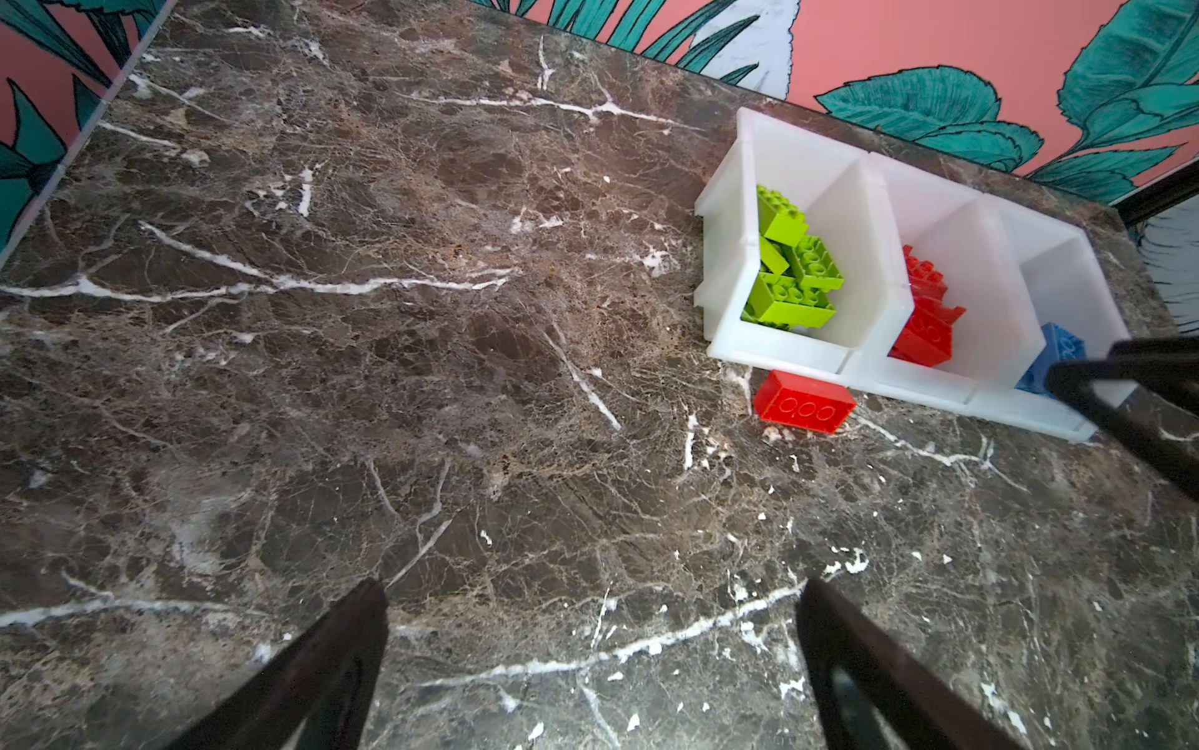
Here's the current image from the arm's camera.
If the goal is to get the lime green lego at (780, 220) farther from the photo's vertical midline, should I tap its right or left side? -> Left.
To find the red lego at (797, 402) in a copy of this photo rotated 180 degrees, should you look on the right or left? -> Left.
For a loop over y counting up from 0 in top-left-origin pixel coordinates, which is reached first, the lime green lego at (780, 220) or the red lego at (797, 402)? -> The lime green lego.
Does a band rising from the image's bottom edge touch the red lego at (797, 402) before it touches the lime green lego at (780, 220)? -> Yes.
